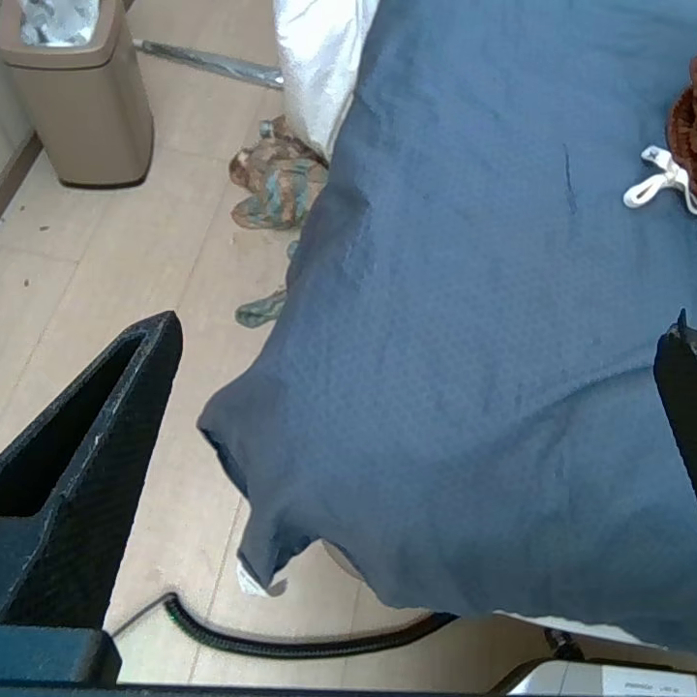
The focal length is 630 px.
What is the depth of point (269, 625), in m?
0.859
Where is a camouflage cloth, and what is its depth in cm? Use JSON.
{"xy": [279, 170], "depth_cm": 114.4}
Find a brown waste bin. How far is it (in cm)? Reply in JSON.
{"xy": [77, 80], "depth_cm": 92.0}
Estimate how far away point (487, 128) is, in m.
0.486
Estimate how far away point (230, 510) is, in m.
0.919
